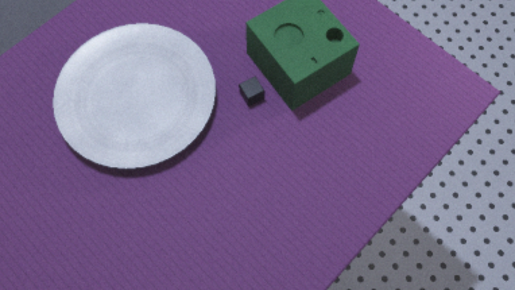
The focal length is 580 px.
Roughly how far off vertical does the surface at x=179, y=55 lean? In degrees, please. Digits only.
65
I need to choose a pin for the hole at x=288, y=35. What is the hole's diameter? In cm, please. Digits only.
4
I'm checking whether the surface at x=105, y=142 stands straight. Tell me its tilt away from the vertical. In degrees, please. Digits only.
67
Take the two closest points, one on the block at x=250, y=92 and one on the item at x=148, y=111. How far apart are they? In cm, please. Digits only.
3
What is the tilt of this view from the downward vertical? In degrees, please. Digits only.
21
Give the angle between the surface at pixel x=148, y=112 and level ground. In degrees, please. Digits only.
0
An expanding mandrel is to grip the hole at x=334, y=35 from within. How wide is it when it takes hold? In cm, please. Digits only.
2
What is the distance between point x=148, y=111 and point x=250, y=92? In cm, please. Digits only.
14
